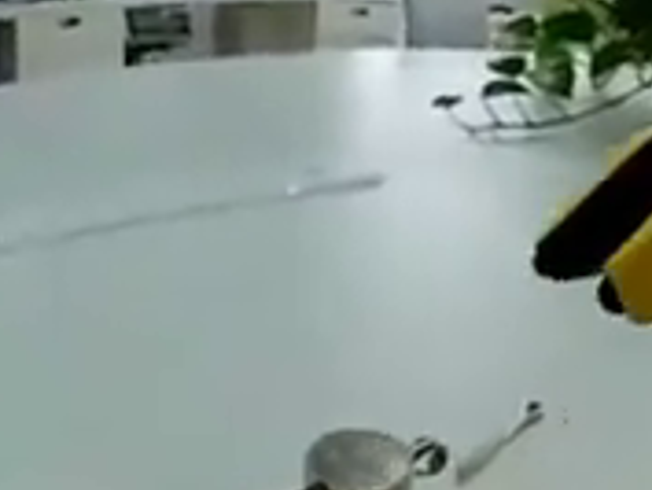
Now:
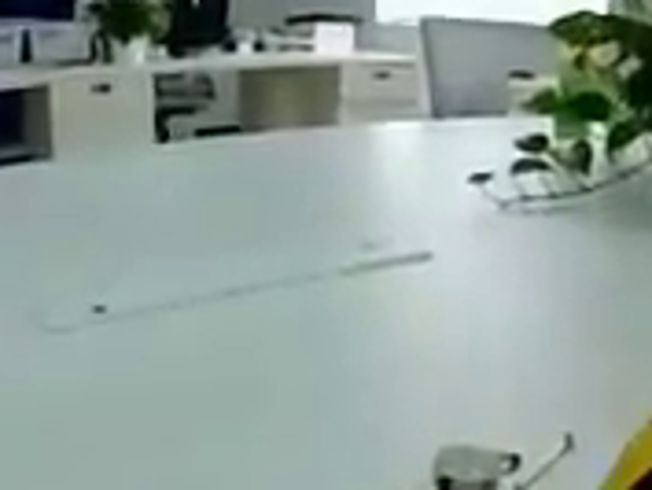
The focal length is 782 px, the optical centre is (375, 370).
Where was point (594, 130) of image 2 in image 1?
[578, 53]
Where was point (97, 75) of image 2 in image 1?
[66, 9]
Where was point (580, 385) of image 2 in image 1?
[552, 335]
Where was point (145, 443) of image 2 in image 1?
[3, 402]
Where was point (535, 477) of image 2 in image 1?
[486, 458]
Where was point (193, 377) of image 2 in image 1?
[78, 319]
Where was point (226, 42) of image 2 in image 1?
out of view
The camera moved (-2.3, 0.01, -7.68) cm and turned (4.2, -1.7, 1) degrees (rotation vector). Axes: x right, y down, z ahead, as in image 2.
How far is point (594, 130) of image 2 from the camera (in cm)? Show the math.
Match in image 1: (578, 53)
Lens distortion: too large to triangulate
Estimated depth ≈ 76.0 cm
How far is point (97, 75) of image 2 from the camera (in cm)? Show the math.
Match in image 1: (66, 9)
Lens distortion: too large to triangulate
Estimated depth ≈ 270.9 cm
